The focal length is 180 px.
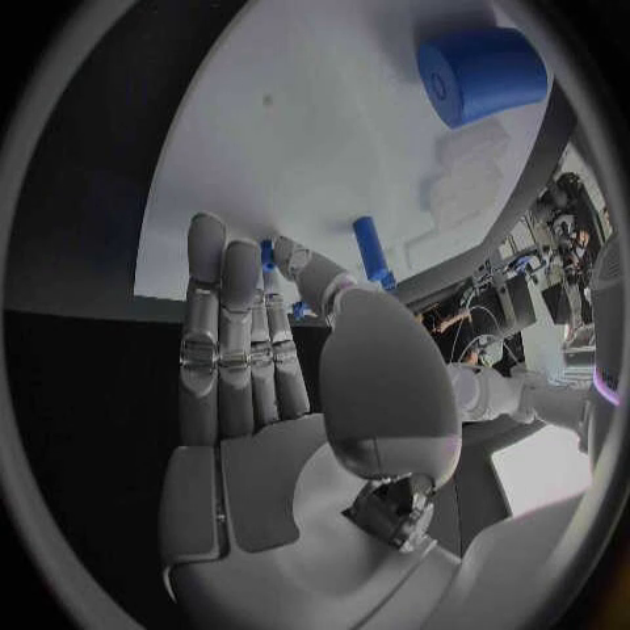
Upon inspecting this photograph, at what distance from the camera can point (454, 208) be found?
5.55 inches

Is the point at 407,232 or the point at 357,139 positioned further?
the point at 407,232

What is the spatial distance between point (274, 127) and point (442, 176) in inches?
5.21

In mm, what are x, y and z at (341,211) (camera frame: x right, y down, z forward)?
(24, -64, 128)

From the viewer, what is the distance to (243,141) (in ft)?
0.209

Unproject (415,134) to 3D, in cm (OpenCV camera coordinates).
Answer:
(6.3, -8.7, 7.5)

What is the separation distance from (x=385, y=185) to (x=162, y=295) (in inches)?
8.72

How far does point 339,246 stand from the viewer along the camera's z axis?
17.1 centimetres

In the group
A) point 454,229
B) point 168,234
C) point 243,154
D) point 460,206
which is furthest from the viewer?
point 454,229

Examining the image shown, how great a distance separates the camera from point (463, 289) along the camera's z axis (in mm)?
1087

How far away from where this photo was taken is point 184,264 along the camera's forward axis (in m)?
0.123

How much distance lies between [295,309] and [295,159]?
0.207 m

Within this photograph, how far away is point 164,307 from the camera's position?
0.193 metres

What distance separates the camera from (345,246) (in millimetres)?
174

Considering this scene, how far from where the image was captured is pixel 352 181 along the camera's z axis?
10.4 centimetres

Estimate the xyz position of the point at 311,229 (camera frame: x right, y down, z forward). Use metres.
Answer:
(0.000, -0.055, 0.137)

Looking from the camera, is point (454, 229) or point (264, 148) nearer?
point (264, 148)

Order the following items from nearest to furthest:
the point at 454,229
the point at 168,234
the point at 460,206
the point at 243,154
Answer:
the point at 243,154 < the point at 168,234 < the point at 460,206 < the point at 454,229

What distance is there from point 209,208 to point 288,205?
0.167ft

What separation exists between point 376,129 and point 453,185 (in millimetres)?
103

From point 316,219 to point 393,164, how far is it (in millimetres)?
65

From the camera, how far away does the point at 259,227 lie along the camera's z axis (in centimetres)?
11.9
